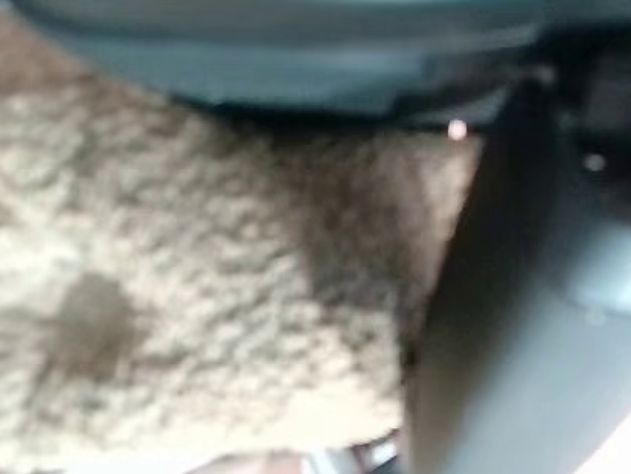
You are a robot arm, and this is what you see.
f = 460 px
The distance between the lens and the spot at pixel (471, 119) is 0.071 meters.
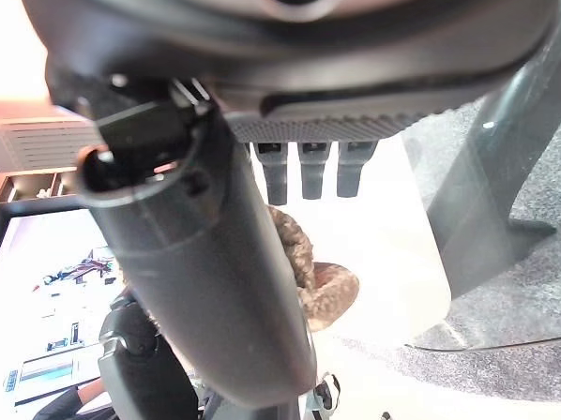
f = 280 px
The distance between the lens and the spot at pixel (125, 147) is 0.054 meters.
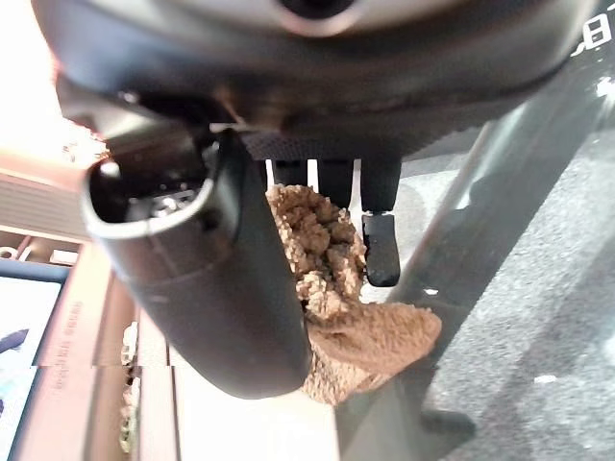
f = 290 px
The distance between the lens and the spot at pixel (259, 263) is 0.059 meters.
